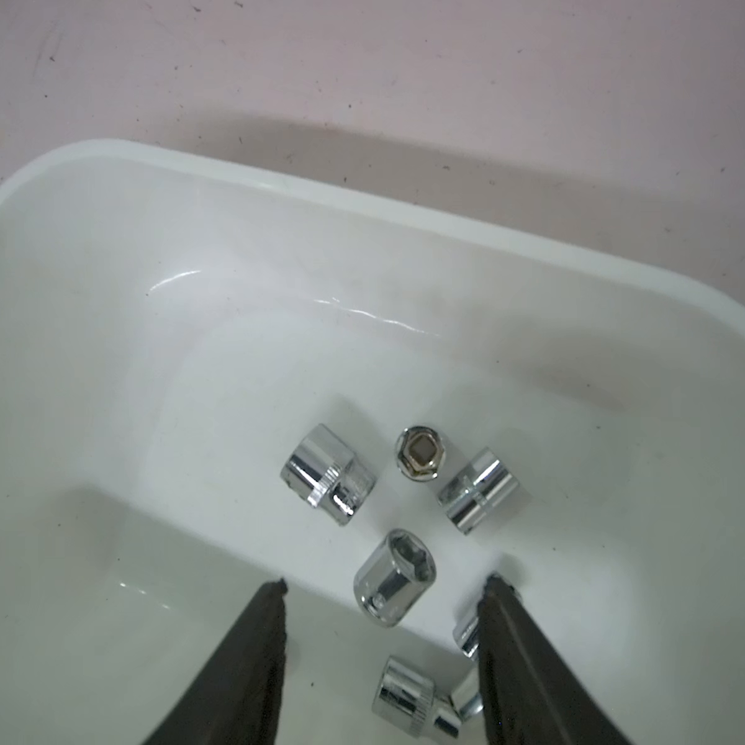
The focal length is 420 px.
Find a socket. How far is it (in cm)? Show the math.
Pixel: (394, 600)
Endpoints: (363, 611), (423, 543)
Apparent size = √((423 - 363)² + (611 - 543)²) = 91 px
Actual size ≈ 3.2 cm
Depth = focal length · actual size / apparent size = 420 · 3.2 / 91 = 14.8 cm
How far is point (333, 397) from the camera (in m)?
0.171
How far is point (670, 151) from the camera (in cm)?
15.9
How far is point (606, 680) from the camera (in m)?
0.141
